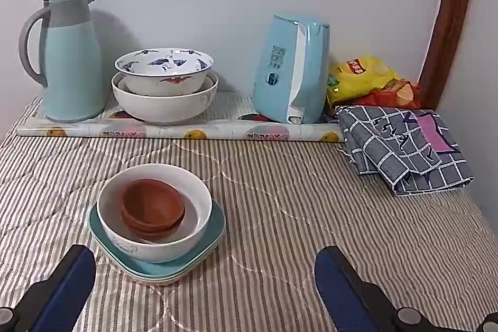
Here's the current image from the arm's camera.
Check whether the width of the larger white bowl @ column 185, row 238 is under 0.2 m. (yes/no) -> yes
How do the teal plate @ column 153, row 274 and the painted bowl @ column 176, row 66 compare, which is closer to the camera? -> It's the teal plate.
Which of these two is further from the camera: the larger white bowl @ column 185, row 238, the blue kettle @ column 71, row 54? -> The more distant is the blue kettle.
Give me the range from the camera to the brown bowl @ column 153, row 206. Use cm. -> Approximately 36.2 cm.
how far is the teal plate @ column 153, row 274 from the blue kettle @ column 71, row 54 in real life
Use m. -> Around 0.403 m, point to point.
